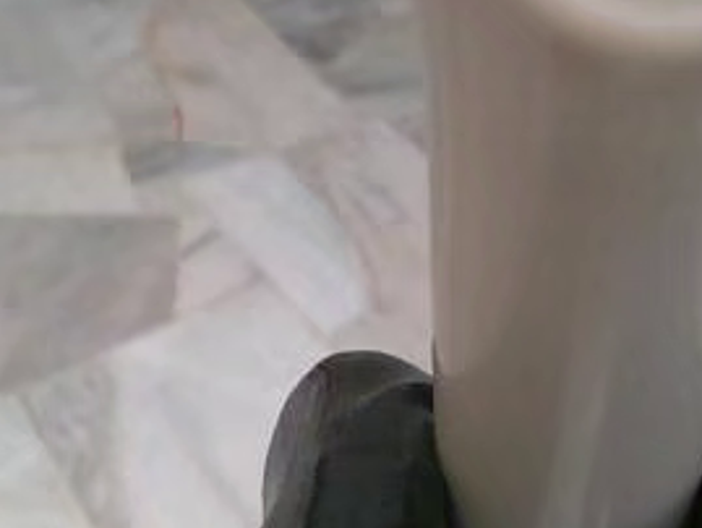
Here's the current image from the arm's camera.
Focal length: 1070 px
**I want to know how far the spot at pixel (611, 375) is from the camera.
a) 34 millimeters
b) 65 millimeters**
b

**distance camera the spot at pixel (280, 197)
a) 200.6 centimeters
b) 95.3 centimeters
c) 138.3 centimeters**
c

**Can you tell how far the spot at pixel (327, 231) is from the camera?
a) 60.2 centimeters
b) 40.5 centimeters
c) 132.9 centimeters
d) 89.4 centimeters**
c

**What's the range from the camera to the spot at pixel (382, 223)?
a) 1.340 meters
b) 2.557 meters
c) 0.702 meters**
a

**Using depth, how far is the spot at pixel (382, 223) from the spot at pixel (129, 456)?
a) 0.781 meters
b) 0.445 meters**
b

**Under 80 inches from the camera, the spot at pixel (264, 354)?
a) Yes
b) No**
a

